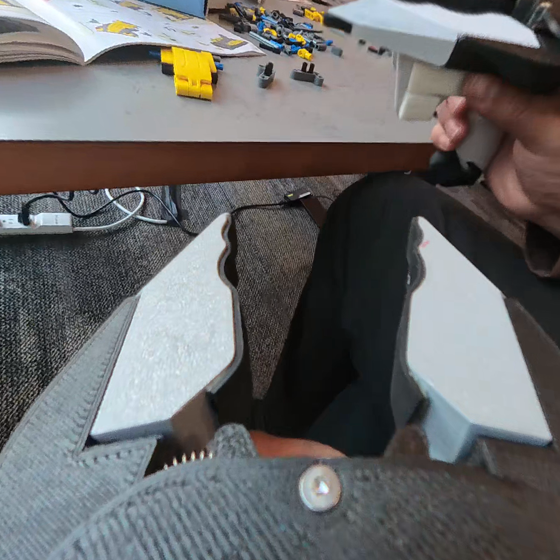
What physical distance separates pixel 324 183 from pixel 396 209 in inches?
47.73

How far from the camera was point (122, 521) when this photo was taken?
0.174 feet

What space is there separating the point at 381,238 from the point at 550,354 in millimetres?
233

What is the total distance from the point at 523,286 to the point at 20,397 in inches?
33.70

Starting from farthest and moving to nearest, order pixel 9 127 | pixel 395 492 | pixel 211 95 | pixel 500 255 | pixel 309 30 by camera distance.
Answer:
pixel 309 30
pixel 500 255
pixel 211 95
pixel 9 127
pixel 395 492

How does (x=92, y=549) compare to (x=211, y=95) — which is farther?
(x=211, y=95)

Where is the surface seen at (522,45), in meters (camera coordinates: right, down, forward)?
(0.112, -0.108, 0.135)

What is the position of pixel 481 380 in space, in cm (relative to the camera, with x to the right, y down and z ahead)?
(4.1, 2.0, 6.7)

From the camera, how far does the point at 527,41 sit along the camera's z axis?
137 mm

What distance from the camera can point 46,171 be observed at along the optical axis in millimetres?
188

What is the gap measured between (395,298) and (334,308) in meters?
0.052

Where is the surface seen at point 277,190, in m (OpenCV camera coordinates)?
(-0.002, -0.361, 1.343)

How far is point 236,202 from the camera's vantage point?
4.052ft

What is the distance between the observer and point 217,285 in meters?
0.097

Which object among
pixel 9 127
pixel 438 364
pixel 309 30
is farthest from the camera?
pixel 309 30

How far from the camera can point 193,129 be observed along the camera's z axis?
216 mm

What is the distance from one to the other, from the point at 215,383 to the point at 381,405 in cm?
19.3

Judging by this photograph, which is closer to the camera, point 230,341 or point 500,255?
point 230,341

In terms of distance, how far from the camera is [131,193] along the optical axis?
1.151 metres

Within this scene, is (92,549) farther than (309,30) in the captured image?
No

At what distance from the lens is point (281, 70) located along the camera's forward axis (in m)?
0.323

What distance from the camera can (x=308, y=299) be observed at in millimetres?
303

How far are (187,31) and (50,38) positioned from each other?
14.6 centimetres
